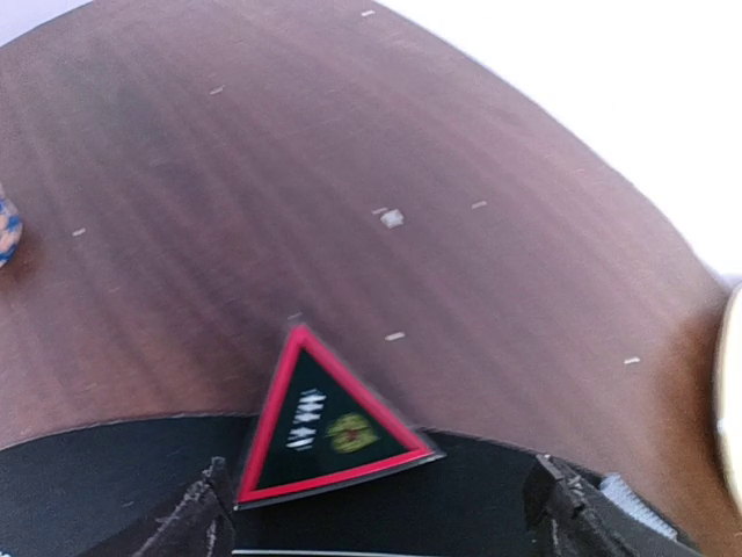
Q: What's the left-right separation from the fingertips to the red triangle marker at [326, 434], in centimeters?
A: Left 1.7 centimeters.
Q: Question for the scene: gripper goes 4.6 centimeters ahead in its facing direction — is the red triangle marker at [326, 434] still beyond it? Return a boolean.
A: False
